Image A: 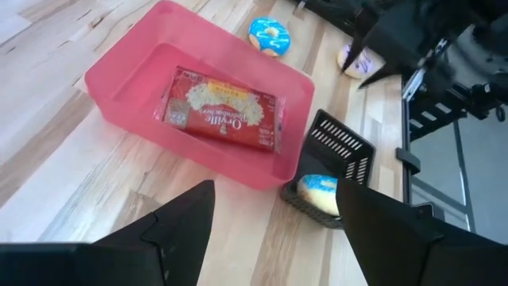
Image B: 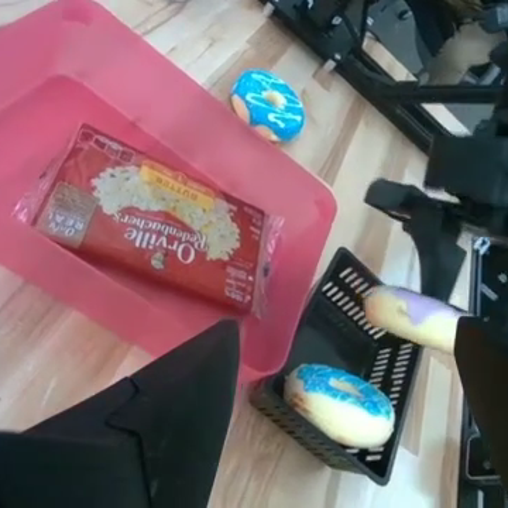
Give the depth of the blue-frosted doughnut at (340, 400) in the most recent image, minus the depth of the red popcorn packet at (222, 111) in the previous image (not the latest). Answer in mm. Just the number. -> -61
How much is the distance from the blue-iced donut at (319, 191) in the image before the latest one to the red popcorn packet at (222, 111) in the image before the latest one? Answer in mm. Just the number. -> 172
